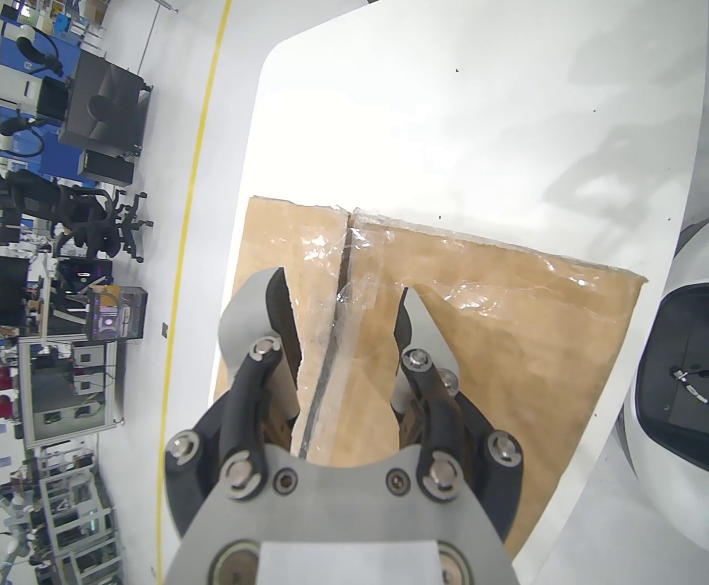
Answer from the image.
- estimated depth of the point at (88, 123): 234.1 centimeters
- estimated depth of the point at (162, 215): 227.6 centimeters
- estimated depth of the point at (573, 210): 22.5 centimeters
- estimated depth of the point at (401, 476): 6.2 centimeters
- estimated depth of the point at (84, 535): 295.3 centimeters
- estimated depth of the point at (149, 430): 236.3 centimeters
